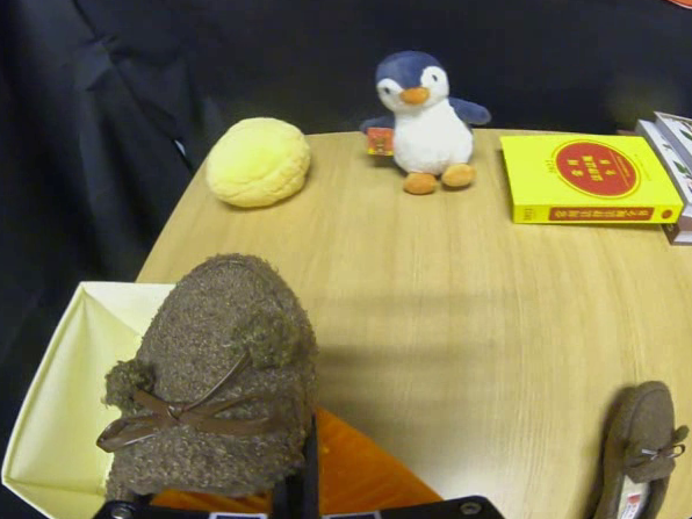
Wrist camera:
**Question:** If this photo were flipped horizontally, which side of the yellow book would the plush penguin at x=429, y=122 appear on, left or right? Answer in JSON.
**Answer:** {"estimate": "right"}

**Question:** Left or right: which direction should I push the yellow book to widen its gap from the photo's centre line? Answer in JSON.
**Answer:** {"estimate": "right"}

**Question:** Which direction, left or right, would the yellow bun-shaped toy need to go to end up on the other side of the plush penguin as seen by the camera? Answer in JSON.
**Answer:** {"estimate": "right"}

